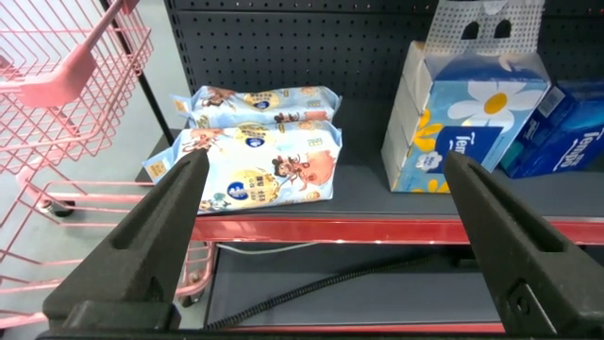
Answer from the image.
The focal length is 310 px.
Query: How much further from the lens than the point at (548,307) is the point at (482,314)? Round it.
Result: About 69 centimeters
Query: How much further from the lens than the point at (546,279) is the point at (301,47)? Round it.
Result: About 51 centimeters
Query: How much further from the lens than the point at (250,17) is the point at (26,320)? Round it.
Result: About 19 centimeters
Query: Is it more than 200 centimeters from the camera to the point at (337,89)? True or false?
Result: False
